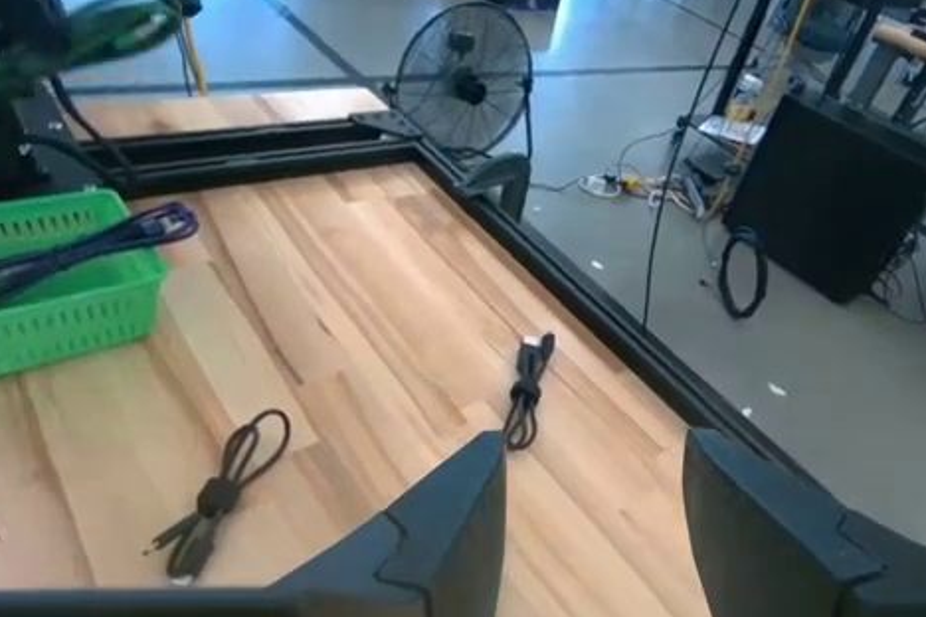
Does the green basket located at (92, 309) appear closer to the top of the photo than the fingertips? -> yes
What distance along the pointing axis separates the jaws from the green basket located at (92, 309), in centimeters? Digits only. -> 28.0
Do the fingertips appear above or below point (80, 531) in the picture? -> above
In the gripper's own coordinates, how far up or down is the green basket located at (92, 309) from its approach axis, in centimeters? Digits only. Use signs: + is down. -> 6.2
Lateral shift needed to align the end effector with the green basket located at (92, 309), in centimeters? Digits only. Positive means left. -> 28.7
